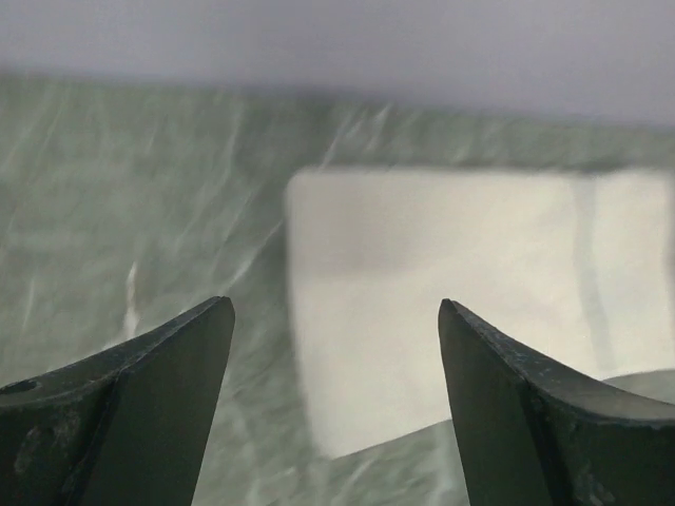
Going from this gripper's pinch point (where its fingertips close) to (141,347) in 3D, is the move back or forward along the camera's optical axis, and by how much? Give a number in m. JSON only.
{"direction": "back", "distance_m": 0.049}

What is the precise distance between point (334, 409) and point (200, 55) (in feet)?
0.762

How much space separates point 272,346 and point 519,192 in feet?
0.705

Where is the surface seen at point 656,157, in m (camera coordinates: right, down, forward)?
(0.278, -0.083, 0.383)

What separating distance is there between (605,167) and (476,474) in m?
0.346

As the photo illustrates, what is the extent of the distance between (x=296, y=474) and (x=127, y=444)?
0.210 metres

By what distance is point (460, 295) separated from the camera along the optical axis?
31.4 centimetres

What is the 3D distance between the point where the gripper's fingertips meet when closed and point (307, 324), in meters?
0.141

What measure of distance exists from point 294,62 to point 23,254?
19.5 cm

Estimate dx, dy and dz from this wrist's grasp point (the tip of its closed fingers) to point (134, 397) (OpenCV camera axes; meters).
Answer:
(-0.037, 0.008, -0.064)

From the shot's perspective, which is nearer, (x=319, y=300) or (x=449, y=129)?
(x=319, y=300)

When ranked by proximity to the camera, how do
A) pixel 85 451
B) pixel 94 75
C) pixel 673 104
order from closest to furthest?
pixel 85 451
pixel 94 75
pixel 673 104

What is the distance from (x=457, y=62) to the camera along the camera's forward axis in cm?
30.2

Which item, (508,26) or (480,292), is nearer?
(508,26)

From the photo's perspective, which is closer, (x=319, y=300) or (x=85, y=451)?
(x=85, y=451)

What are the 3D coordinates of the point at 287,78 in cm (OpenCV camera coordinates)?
(-3.3, -11.7, 30.8)

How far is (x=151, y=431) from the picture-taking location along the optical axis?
93mm

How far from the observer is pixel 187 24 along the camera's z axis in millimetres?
255

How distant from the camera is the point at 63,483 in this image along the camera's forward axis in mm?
66

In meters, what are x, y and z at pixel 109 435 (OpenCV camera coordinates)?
(-0.038, 0.031, 0.077)

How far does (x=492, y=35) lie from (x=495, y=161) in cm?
9.6

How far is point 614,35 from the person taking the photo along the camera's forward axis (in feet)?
0.935

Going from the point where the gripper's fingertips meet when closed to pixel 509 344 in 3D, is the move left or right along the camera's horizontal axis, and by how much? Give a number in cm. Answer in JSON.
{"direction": "right", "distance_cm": 4.0}

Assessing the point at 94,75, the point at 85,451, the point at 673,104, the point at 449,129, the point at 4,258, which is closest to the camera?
the point at 85,451

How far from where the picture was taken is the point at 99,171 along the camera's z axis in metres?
0.275

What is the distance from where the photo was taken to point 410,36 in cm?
27.5

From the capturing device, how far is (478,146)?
341 mm
